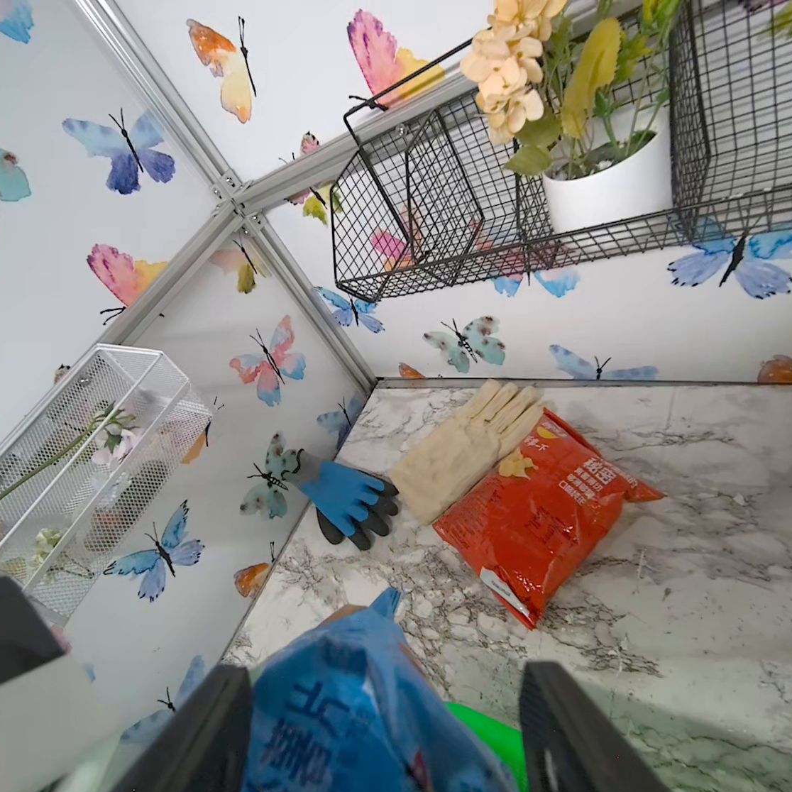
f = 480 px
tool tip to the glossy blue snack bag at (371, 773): 1.2 cm
